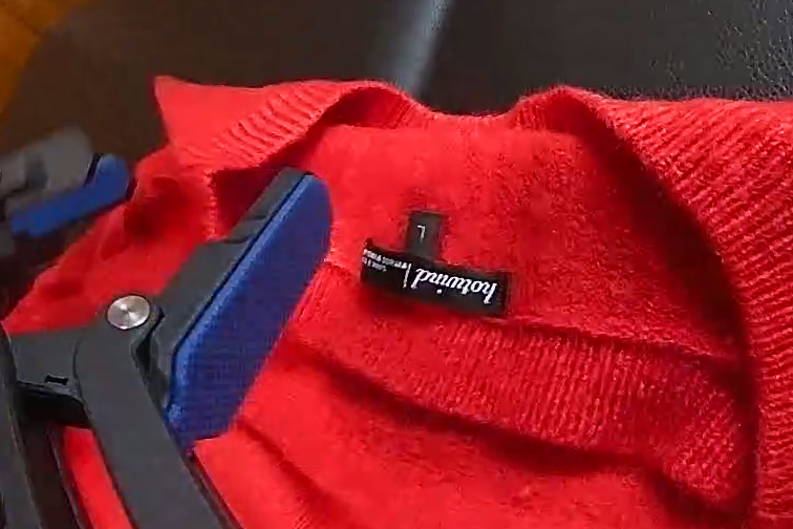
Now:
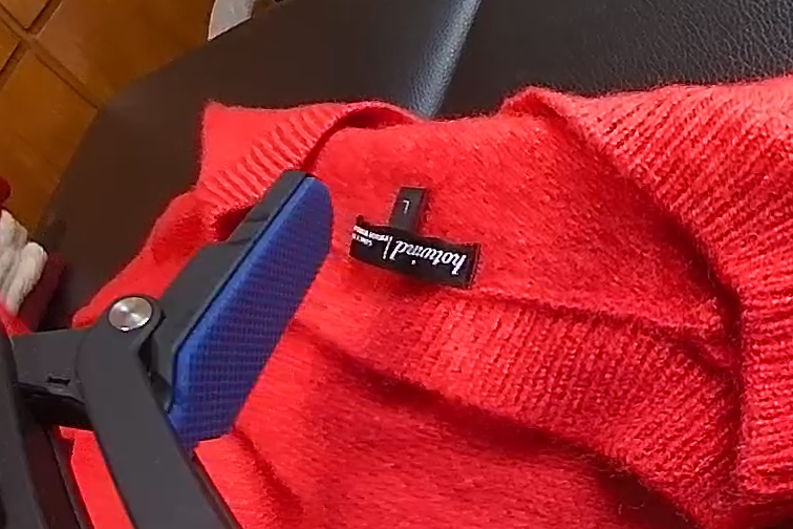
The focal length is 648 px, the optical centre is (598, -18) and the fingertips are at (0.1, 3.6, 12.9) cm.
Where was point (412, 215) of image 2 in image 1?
[431, 241]
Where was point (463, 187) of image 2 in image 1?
[486, 210]
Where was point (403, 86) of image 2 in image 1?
[386, 49]
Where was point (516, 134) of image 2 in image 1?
[541, 155]
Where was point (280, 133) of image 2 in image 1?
[264, 114]
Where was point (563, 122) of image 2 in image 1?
[591, 126]
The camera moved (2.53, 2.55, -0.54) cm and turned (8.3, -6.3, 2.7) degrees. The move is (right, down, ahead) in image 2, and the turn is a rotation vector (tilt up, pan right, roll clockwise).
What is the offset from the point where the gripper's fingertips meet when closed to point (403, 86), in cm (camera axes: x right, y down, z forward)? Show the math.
Same point in image 1: (386, 49)
Lens distortion: small
Without the rotation = (386, 49) rotated by (-8.3, 6.3, -2.7) degrees = (464, 151)
Parallax in y = 151 - 86 = 65 px
Pixels from centre = 151 - (-18) = 169 px
Depth = (focal length * move down - pixels from centre * move ahead) / parallax = (648 * 2.55 - 169 * (-0.54)) / 65 = (1652.4 - (-91.26)) / 65 = 1743.66 / 65 = 26.8 cm
Right of the camera: about -8.4 cm
Down from the camera: about 4.5 cm
Offset = (right, down, depth) - fingertips = (-8.4, 4.5, 26.8) - (0.1, 3.6, 12.9) = (-8.5, 0.9, 13.9) cm
Is that point where the fingertips would close? no
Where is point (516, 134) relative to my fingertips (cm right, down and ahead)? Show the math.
Same point in image 1: (541, 155)
Lens distortion: small
Without the rotation = (541, 155) rotated by (-8.3, 6.3, -2.7) degrees = (622, 261)
Parallax in y = 261 - 134 = 127 px
Pixels from centre = 261 - (-18) = 279 px
Depth = (focal length * move down - pixels from centre * move ahead) / parallax = (648 * 2.55 - 279 * (-0.54)) / 127 = (1652.4 - (-150.66)) / 127 = 1803.06 / 127 = 14.2 cm
Right of the camera = (x - centre x) * depth / focal length = (516 - 598) * 14.2 / 648 = -1.8 cm
Down from the camera = (y - centre y) * depth / focal length = (134 - (-18)) * 14.2 / 648 = 3.3 cm
Offset = (right, down, depth) - fingertips = (-1.8, 3.3, 14.2) - (0.1, 3.6, 12.9) = (-1.9, -0.3, 1.3) cm
Is that point where the fingertips would close? maybe
